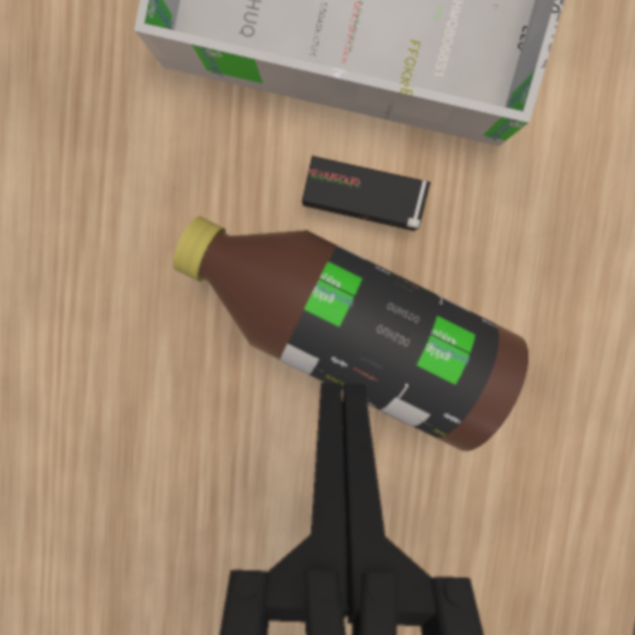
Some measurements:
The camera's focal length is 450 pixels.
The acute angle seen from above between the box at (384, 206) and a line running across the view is 13 degrees.
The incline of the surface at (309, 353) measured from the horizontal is 36 degrees.
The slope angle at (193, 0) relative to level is 0 degrees.
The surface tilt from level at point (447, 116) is 90 degrees.
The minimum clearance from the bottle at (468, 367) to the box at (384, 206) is 2cm.
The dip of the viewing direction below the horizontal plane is 85 degrees.
